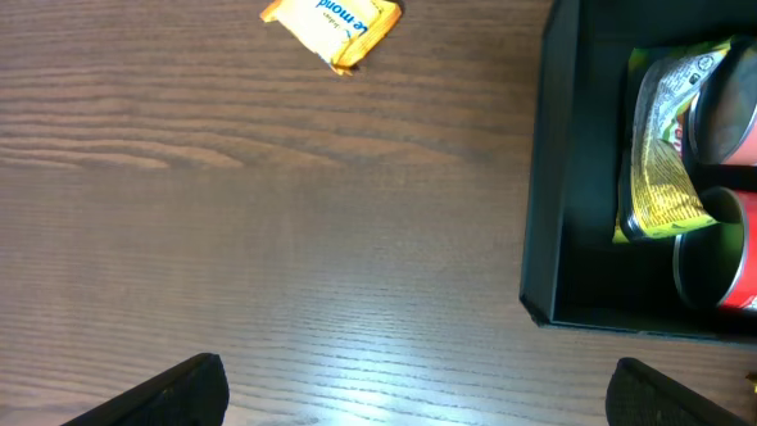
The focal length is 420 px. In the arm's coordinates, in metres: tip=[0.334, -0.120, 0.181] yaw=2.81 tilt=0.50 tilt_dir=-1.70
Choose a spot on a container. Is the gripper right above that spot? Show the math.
Container: at (753, 122)
Where the gripper would land: (442, 290)
Offset right in the picture ≈ 0.153 m
Offset up in the picture ≈ 0.092 m
Picture right, in the arm's axes = (cos(yaw), sin(yaw)) = (cos(2.81), sin(2.81)) = (-0.946, 0.326)
Picture up, in the arm's axes = (-sin(yaw), cos(yaw)) = (-0.326, -0.946)
Move = offset right × picture right + offset up × picture up = 0.153 × (-0.946, 0.326) + 0.092 × (-0.326, -0.946) = (-0.175, -0.037) m
Target = tip + move = (0.334, -0.120) + (-0.175, -0.037) = (0.159, -0.157) m
Length of the move = √((-0.175)² + (-0.037)²) = 0.179 m
Lined up (within 0.02 m)? 0.179 ≥ 0.02, so no
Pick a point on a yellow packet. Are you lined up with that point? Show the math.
Yellow packet: at (340, 27)
Where the gripper would land: (442, 290)
Offset right in the picture ≈ -0.066 m
Offset up in the picture ≈ 0.172 m
Picture right, in the arm's axes = (cos(yaw), sin(yaw)) = (cos(2.81), sin(2.81)) = (-0.946, 0.326)
Picture up, in the arm's axes = (-sin(yaw), cos(yaw)) = (-0.326, -0.946)
Move = offset right × picture right + offset up × picture up = -0.066 × (-0.946, 0.326) + 0.172 × (-0.326, -0.946) = (0.006, -0.184) m
Target = tip + move = (0.334, -0.120) + (0.006, -0.184) = (0.340, -0.304) m
Length of the move = √(0.006² + (-0.184)²) = 0.184 m
Lined up (within 0.02 m)? 0.184 ≥ 0.02, so no
